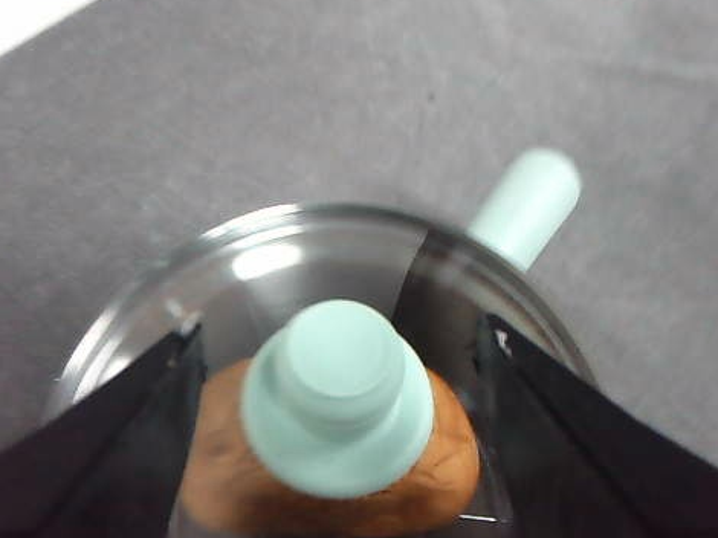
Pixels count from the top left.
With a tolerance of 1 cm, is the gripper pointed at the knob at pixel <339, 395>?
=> No.
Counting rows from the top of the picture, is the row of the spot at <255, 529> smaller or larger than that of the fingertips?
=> The row number is larger for the spot at <255, 529>.
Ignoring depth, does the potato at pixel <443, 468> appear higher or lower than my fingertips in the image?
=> The potato at pixel <443, 468> is lower in the image.
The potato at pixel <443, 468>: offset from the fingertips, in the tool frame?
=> Move the gripper 0.027 m to the right, 0.072 m down and 0.046 m forward.
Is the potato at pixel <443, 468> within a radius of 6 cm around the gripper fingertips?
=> No.
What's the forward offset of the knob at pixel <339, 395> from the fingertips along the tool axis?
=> It's 0.029 m.
